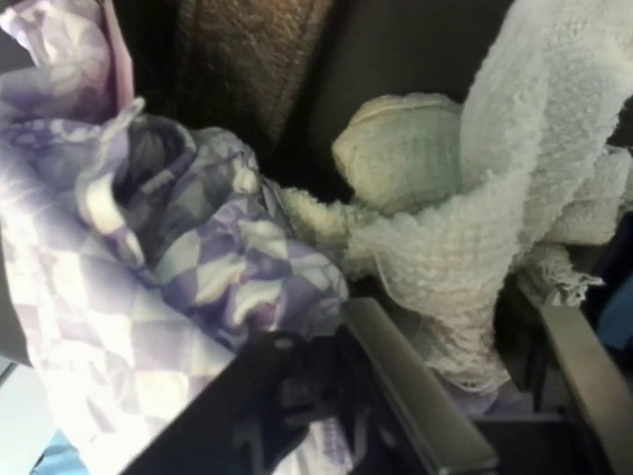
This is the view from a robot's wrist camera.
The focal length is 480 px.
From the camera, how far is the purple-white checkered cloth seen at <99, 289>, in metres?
0.129 metres
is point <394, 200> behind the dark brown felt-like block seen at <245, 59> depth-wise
no
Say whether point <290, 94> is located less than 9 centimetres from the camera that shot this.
no
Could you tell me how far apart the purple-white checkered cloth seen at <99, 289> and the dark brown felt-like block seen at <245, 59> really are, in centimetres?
10.7 centimetres
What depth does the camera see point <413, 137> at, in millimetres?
156 millimetres
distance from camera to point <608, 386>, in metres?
0.092 metres
